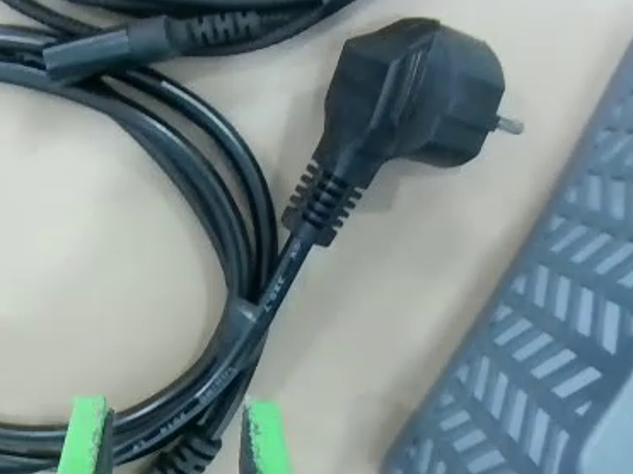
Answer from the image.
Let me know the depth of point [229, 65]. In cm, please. about 16.8 centimeters
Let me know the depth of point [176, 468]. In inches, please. about 6.8 inches
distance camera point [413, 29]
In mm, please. about 149 millimeters
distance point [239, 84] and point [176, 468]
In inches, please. about 4.5 inches
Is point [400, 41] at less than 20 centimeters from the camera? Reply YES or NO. YES
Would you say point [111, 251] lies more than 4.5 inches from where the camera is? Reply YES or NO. YES
